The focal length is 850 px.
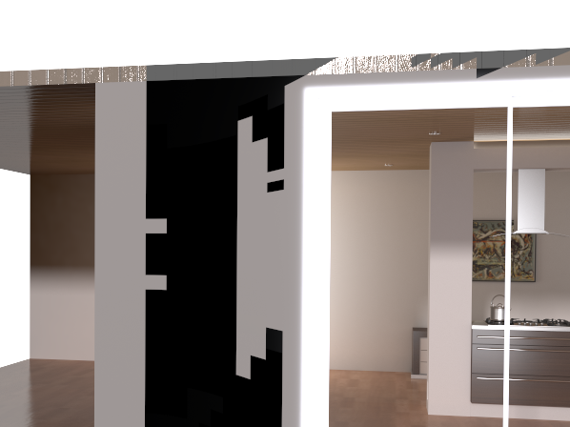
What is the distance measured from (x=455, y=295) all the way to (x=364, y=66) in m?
3.87

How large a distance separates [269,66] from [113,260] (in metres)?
1.57

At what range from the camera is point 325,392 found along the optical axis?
17.0 feet

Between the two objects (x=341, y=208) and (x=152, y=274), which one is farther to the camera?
(x=341, y=208)

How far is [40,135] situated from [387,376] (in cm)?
556

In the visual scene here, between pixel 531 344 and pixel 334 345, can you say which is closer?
pixel 531 344

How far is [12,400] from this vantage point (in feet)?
28.5

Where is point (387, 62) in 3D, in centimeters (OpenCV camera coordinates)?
(61, -90, 520)

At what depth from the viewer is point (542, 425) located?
8.05 metres

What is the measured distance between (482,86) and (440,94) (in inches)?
9.4

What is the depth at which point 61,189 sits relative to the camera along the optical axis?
12.1 metres

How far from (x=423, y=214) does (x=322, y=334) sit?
21.3 ft

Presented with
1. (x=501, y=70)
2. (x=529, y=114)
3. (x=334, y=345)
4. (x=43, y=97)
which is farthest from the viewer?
(x=334, y=345)

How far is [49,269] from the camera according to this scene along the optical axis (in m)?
12.1

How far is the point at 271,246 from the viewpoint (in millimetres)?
5241

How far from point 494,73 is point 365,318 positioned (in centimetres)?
674

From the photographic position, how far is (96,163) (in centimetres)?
540

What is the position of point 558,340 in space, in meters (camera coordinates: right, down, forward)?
(2.59, 1.22, 8.27)

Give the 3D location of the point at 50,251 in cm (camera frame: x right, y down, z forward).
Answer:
(-342, 54, 1208)

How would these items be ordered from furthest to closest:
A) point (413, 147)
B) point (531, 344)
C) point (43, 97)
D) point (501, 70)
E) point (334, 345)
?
1. point (334, 345)
2. point (413, 147)
3. point (531, 344)
4. point (43, 97)
5. point (501, 70)

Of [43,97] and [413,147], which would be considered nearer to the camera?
[43,97]

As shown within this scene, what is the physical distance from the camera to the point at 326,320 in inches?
205

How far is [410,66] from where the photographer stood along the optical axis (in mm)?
5185
